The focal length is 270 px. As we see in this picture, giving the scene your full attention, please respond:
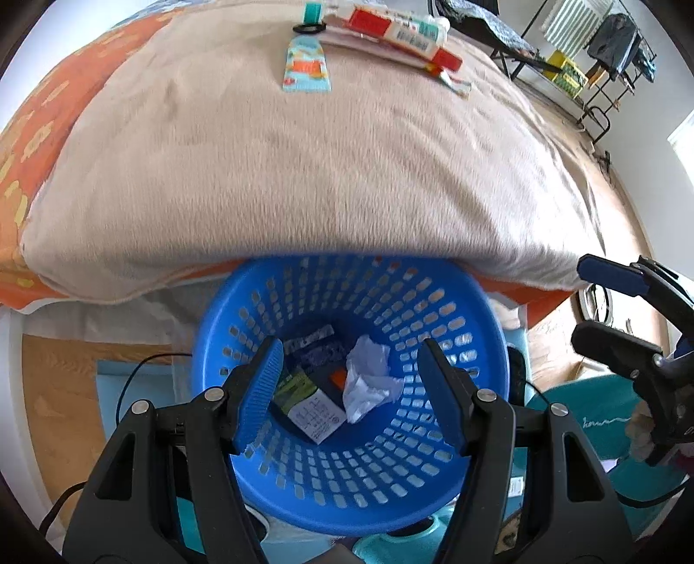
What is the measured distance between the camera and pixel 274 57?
0.604ft

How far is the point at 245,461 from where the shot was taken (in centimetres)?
15.2

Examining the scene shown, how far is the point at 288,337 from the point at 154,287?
0.255 m

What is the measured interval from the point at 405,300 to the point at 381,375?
0.142m

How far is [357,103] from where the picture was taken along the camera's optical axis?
0.589ft

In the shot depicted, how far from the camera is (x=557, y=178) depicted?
9.95 inches

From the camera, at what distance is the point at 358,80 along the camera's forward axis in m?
0.193

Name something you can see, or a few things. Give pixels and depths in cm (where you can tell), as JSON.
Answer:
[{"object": "beige blanket", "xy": [325, 173], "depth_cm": 15.2}, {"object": "blue slotted basket", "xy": [390, 303], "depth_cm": 32.4}, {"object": "teal-orange wrapper", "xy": [306, 67], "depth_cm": 17.7}, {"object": "small wrapper", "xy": [451, 80], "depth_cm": 24.9}, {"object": "clothes rack", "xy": [607, 52]}, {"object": "green carton", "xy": [301, 395], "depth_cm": 34.4}]

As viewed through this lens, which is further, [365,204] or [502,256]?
[502,256]

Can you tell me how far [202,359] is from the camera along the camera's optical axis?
154 millimetres

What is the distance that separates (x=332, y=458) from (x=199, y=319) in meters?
0.298

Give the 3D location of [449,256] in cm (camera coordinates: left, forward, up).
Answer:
(-7.0, 17.5, 1.2)

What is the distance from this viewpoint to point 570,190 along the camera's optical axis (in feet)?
0.845

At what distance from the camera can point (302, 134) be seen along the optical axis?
0.515 ft

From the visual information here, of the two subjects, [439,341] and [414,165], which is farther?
[439,341]

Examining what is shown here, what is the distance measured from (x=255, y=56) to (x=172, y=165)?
15.0 cm

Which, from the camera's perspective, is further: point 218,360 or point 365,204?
point 218,360

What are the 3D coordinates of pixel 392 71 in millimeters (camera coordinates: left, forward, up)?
(-47, 218, 212)
